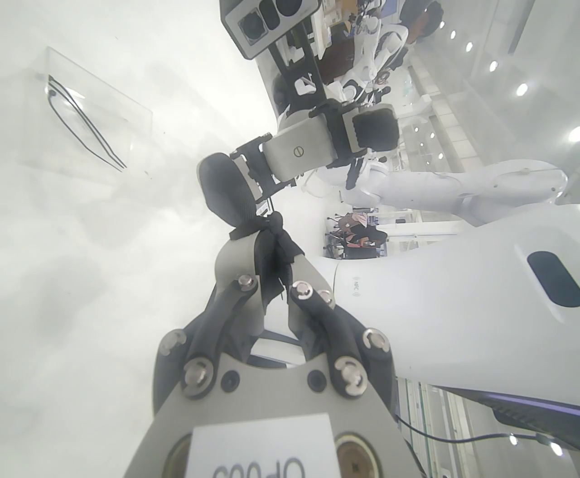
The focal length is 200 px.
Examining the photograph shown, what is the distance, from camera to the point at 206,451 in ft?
0.15

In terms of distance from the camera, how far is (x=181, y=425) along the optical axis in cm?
5.2

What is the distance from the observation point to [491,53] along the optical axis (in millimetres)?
3881

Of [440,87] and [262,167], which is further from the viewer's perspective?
[440,87]

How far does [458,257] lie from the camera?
0.32 metres

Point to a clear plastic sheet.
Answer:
(113, 113)

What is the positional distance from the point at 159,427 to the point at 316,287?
0.07 meters

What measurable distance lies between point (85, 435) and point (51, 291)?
158 mm

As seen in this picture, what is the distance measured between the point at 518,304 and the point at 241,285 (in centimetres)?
34.9

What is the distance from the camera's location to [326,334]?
0.07m

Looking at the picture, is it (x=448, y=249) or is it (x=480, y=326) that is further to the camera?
(x=448, y=249)

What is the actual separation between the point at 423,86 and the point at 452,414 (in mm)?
6865

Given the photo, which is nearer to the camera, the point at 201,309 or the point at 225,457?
the point at 225,457

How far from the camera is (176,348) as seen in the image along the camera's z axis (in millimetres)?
72

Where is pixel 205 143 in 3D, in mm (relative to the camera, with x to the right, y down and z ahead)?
(-143, -184, 393)

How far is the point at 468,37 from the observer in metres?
4.23

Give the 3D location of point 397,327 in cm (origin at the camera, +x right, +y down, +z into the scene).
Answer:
(18.3, 14.0, 31.2)

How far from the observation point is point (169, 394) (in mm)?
61
